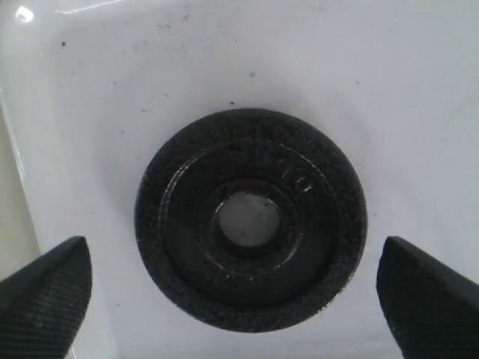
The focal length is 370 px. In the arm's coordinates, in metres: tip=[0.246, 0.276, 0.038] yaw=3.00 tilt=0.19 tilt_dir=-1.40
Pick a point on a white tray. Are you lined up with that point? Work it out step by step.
White tray: pixel (337, 60)
Going straight down, the gripper lands at: (240, 225)
Offset right in the picture ≈ 0.035 m
Offset up in the picture ≈ 0.068 m
Picture right, in the arm's axes = (cos(yaw), sin(yaw)) = (cos(3.00), sin(3.00)) = (-0.990, 0.141)
Picture up, in the arm's axes = (-sin(yaw), cos(yaw)) = (-0.141, -0.990)
Move = offset right × picture right + offset up × picture up = 0.035 × (-0.990, 0.141) + 0.068 × (-0.141, -0.990) = (-0.044, -0.062) m
Target = tip + move = (0.246, 0.276) + (-0.044, -0.062) = (0.202, 0.214) m
Distance to move = √((-0.044)² + (-0.062)²) = 0.076 m
Lined up (within 0.02 m)? 0.076 ≥ 0.02, so no
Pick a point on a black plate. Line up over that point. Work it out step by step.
Black plate: pixel (250, 220)
Going straight down, the gripper lands at: (240, 225)
Offset right in the picture ≈ 0.004 m
Offset up in the picture ≈ 0.003 m
Picture right, in the arm's axes = (cos(yaw), sin(yaw)) = (cos(3.00), sin(3.00)) = (-0.990, 0.141)
Picture up, in the arm's axes = (-sin(yaw), cos(yaw)) = (-0.141, -0.990)
Move = offset right × picture right + offset up × picture up = 0.004 × (-0.990, 0.141) + 0.003 × (-0.141, -0.990) = (-0.004, -0.002) m
Target = tip + move = (0.246, 0.276) + (-0.004, -0.002) = (0.242, 0.274) m
Distance to move = √((-0.004)² + (-0.002)²) = 0.004 m
Lined up to begin with (within 0.02 m)? 0.004 < 0.02, so yes
